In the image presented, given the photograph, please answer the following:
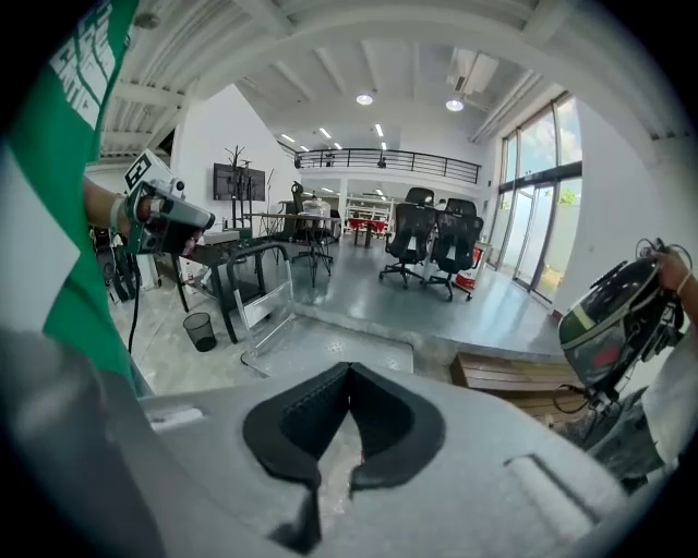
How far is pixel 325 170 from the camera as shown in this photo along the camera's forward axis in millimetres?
5873

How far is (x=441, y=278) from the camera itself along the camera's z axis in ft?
6.88

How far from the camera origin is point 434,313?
58.88 inches

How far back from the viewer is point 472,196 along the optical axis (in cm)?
478.4

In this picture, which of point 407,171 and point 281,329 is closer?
point 281,329

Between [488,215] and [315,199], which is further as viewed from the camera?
[488,215]

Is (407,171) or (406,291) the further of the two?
(407,171)

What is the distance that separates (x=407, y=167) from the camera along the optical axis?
523.4 centimetres

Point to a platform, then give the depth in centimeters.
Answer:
(327, 348), 113.2 centimeters

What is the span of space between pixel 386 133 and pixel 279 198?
189.19 inches

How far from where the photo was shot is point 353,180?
233.45 inches

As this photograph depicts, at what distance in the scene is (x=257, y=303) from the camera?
0.94 m

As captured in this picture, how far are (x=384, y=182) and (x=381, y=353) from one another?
6.63 meters

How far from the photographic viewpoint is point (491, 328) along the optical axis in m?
1.29

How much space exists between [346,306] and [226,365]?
3.618 feet

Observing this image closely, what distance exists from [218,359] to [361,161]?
7072 mm

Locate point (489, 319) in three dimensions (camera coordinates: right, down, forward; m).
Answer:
(1.489, 0.376, 1.436)

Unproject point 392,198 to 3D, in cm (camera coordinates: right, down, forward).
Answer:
(171.2, -348.3, 612.8)
